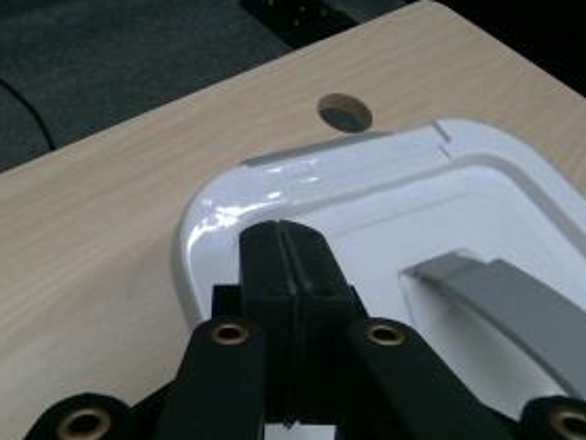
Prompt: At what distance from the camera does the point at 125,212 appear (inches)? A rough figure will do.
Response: 12

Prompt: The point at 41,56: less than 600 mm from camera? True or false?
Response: False.

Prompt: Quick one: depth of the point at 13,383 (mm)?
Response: 223

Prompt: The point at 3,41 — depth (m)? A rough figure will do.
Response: 1.33

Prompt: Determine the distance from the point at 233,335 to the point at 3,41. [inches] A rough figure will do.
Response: 65

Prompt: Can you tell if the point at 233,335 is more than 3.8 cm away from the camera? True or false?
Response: True.

